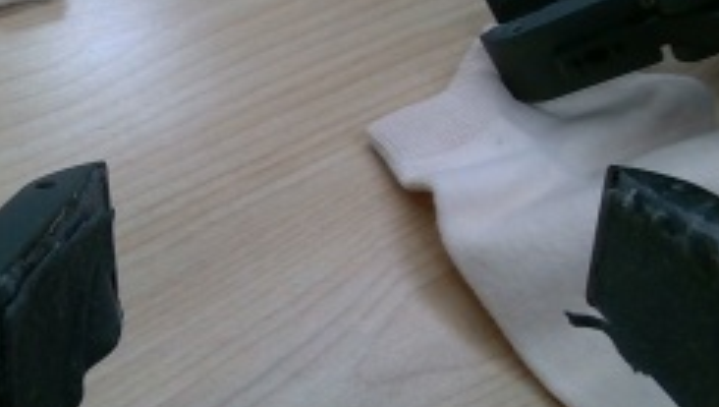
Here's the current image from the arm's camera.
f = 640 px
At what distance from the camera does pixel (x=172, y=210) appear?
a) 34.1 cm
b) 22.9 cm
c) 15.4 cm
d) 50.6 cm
c)
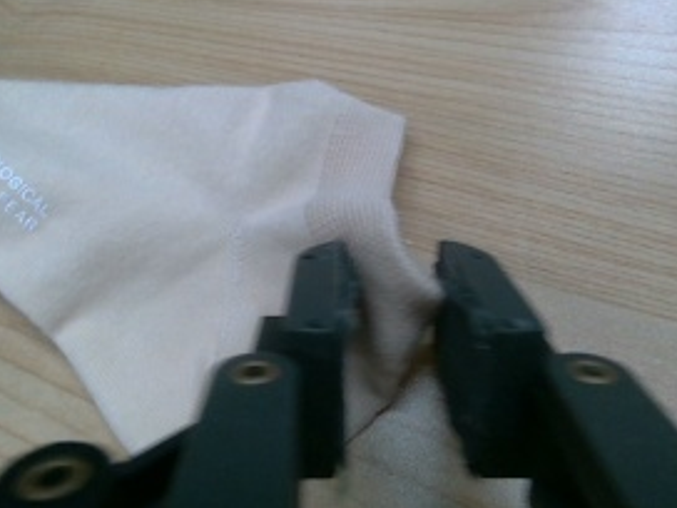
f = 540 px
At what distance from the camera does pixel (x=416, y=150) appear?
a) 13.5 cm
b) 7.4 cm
a)
